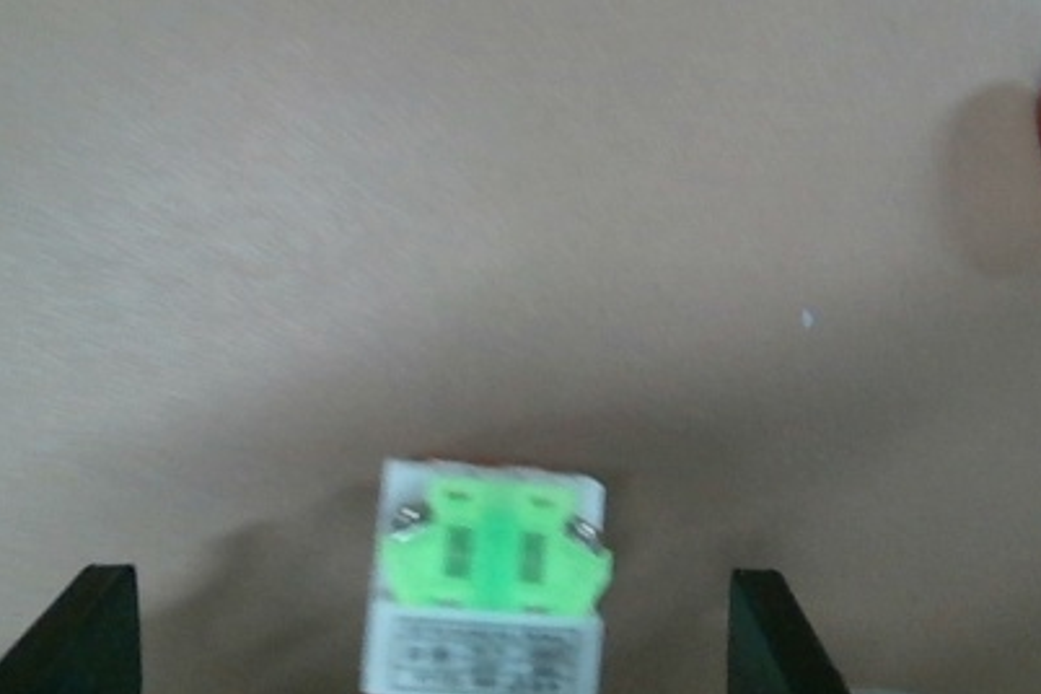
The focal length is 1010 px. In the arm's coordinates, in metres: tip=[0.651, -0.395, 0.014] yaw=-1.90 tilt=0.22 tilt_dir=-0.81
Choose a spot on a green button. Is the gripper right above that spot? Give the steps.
Green button: pixel (488, 615)
Spot straight below the gripper: (437, 592)
Gap right in the image ≈ 0.008 m
Gap up in the image ≈ -0.004 m
Image right, in the arm's axes = (cos(yaw), sin(yaw)) = (cos(-1.90), sin(-1.90)) = (-0.323, -0.946)
Image up, in the arm's axes = (-sin(yaw), cos(yaw)) = (0.946, -0.323)
Move = gap right × image right + gap up × image up = 0.008 × (-0.323, -0.946) + (-0.004) × (0.946, -0.323) = (-0.006, -0.006) m
Target = tip + move = (0.651, -0.395) + (-0.006, -0.006) = (0.645, -0.401) m
Distance to move = √((-0.006)² + (-0.006)²) = 0.008 m
Lined up (within 0.02 m)? 0.008 < 0.02, so yes
